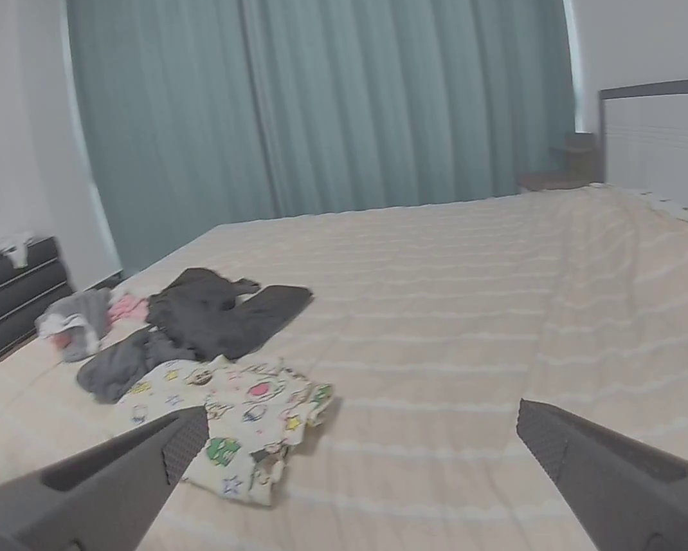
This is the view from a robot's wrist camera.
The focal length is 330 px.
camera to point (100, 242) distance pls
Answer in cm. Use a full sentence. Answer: In camera coordinates, point (100, 242) has a depth of 230 cm.
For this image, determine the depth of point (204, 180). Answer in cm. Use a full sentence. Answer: From the viewpoint of this photo, point (204, 180) is 204 cm away.
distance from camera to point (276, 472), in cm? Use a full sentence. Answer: The camera sees point (276, 472) at a depth of 36 cm.
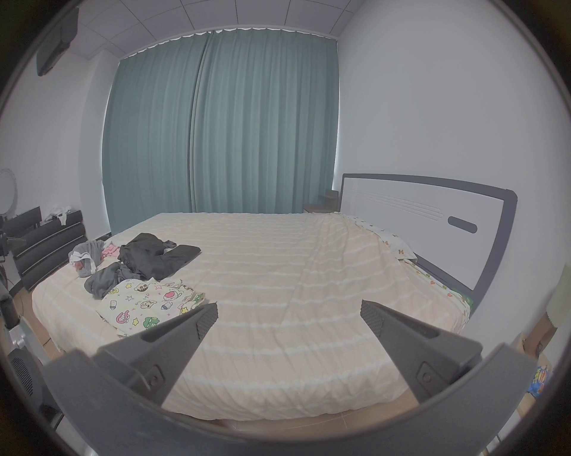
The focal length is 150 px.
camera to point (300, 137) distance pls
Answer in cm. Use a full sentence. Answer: In camera coordinates, point (300, 137) has a depth of 166 cm.
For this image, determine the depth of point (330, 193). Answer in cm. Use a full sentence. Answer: From the viewpoint of this photo, point (330, 193) is 182 cm away.
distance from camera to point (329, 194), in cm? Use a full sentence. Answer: The camera sees point (329, 194) at a depth of 183 cm.
